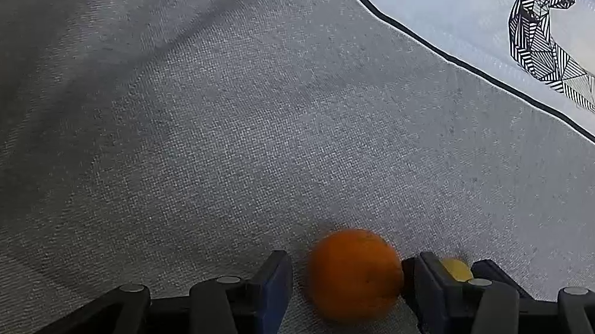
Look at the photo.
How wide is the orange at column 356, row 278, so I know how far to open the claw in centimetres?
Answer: ~4 centimetres
